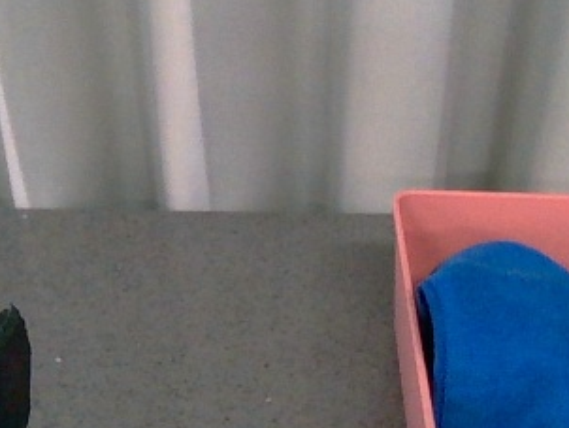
Given the desktop at (x=187, y=355) and point (x=319, y=264), return the one closer to the camera. Tell me briefly.
The desktop at (x=187, y=355) is the nearer one.

At what distance from the camera does the bright royal-blue fuzzy microfibre towel at (x=566, y=419) appear? Tell me briefly.
Roughly 37.3 cm.

point (x=253, y=114) further from lens than point (x=272, y=325)
Reply YES or NO.
YES.

I'd like the distance from the camera to point (x=49, y=362). Tell me briefly.
I'd say 51.3 cm.

Out of point (x=21, y=25) and point (x=422, y=329), which one is the farther away? Tell me briefly.
Point (x=21, y=25) is further away.

